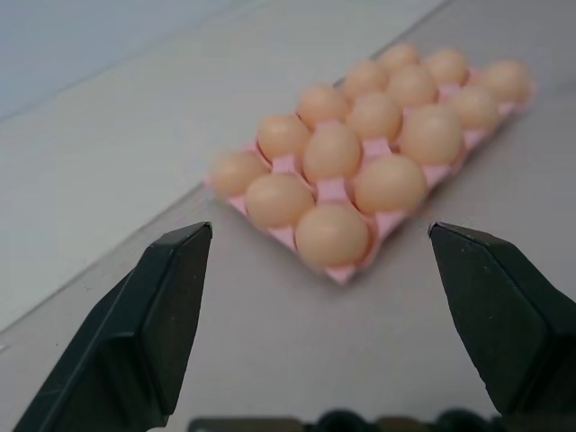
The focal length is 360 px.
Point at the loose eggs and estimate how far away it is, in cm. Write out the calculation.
Pixel: (332, 236)
Edges: (294, 238), (370, 235)
Size in the image = √((370 − 294)² + (238 − 235)²) = 76 px
Actual size ≈ 4.2 cm
Depth = focal length × actual size ÷ size in the image = 360 × 4.2 ÷ 76 = 19.9 cm
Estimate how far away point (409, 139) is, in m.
0.222
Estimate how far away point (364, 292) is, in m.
0.203
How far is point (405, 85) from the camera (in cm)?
26.3
